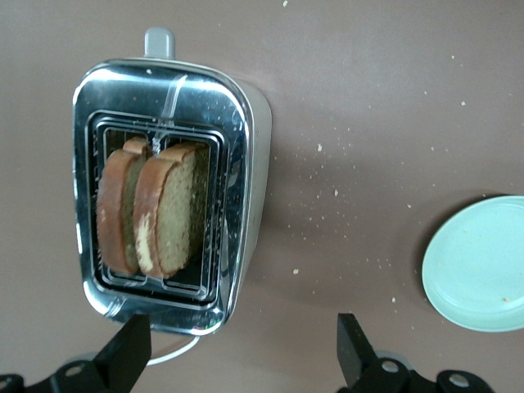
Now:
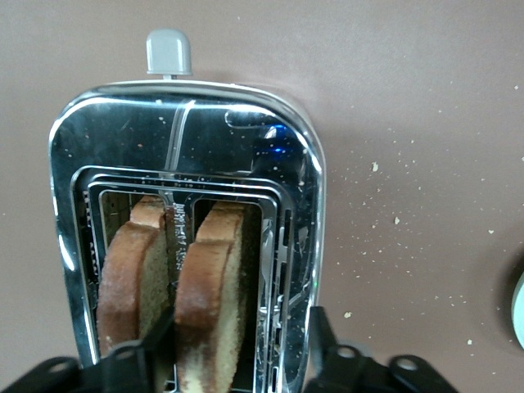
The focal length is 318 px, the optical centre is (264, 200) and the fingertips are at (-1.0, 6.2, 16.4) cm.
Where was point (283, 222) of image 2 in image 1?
[223, 156]
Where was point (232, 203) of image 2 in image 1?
[193, 144]
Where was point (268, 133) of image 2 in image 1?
[215, 95]
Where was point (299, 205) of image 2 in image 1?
[233, 144]
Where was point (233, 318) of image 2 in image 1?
[180, 220]
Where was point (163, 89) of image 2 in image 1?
[151, 63]
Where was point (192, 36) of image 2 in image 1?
[183, 35]
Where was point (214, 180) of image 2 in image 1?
[181, 125]
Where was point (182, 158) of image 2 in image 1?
[161, 108]
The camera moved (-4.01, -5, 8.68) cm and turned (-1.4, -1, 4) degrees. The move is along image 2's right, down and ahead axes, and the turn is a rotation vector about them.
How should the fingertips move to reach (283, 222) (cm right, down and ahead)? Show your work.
Same point in image 1: (223, 156)
Lens distortion: small
Without the rotation = (223, 156) rotated by (1.4, 1, -4) degrees = (225, 151)
Disparity in y = 151 - 222 = -71 px
Pixels from centre = 151 - 200 = -49 px
Depth = (focal length · move down - pixels from centre · move ahead) / disparity = (318 · (-5) - (-49) · 8.68) / (-71) = (-1590 - (-425.32)) / (-71) = -1164.68 / (-71) = 16.4 cm
Right of the camera = (x - centre x) · depth / focal length = (283 - 264) · 16.4 / 318 = 1.0 cm
Down from the camera = (y - centre y) · depth / focal length = (222 - 200) · 16.4 / 318 = 1.1 cm
Offset = (right, down, depth) - fingertips = (1.0, 1.1, 16.4) - (-1.0, 6.2, 16.4) = (2.0, -5.1, 0.0) cm
Between the fingers? no
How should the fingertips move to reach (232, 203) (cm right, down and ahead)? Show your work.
Same point in image 1: (193, 144)
Lens distortion: small
Without the rotation = (193, 144) rotated by (1.4, 1, -4) degrees = (195, 141)
Disparity in y = 141 - 203 = -62 px
Pixels from centre = 141 - 200 = -59 px
Depth = (focal length · move down - pixels from centre · move ahead) / disparity = (318 · (-5) - (-59) · 8.68) / (-62) = (-1590 - (-512.12)) / (-62) = -1077.88 / (-62) = 17.4 cm
Right of the camera = (x - centre x) · depth / focal length = (232 - 264) · 17.4 / 318 = -1.8 cm
Down from the camera = (y - centre y) · depth / focal length = (203 - 200) · 17.4 / 318 = 0.2 cm
Offset = (right, down, depth) - fingertips = (-1.8, 0.2, 17.4) - (-1.0, 6.2, 16.4) = (-0.8, -6.0, 1.0) cm
Between the fingers? no
